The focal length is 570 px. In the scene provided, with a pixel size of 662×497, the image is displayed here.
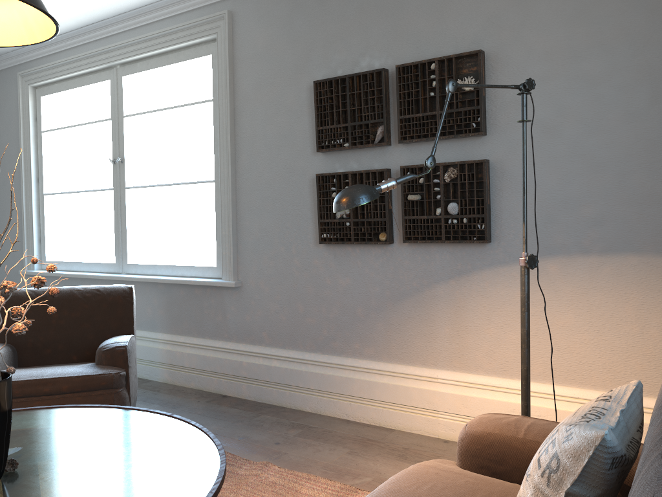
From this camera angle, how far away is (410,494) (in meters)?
1.47

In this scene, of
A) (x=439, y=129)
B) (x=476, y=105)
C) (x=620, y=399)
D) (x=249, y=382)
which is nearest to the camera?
(x=620, y=399)

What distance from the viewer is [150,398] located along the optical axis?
3.84 metres

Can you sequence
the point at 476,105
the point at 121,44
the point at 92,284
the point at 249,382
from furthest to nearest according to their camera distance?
the point at 92,284 > the point at 121,44 > the point at 249,382 > the point at 476,105

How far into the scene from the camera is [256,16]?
3.67 metres

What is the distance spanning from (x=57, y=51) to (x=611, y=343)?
15.6 feet

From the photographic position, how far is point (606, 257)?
2.60 m

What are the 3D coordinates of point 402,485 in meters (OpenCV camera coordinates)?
(0.19, 0.64, 1.53)

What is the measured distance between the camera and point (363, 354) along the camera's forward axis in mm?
3325

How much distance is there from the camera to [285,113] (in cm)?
357

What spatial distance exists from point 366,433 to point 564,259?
54.5 inches

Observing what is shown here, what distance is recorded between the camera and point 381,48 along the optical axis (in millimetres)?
3193

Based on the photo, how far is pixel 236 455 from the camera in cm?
285

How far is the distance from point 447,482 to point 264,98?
2.75 m

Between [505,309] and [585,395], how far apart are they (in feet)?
1.72

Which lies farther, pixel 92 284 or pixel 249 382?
pixel 92 284

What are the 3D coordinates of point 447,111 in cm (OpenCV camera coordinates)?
(60, -68, 292)

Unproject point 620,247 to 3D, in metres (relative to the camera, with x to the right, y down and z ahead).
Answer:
(1.30, 0.01, 2.57)

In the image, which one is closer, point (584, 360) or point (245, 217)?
point (584, 360)

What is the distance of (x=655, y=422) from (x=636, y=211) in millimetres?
1770

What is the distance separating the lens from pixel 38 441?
175 centimetres

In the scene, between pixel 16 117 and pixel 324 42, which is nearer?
pixel 324 42

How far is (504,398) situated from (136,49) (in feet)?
11.6
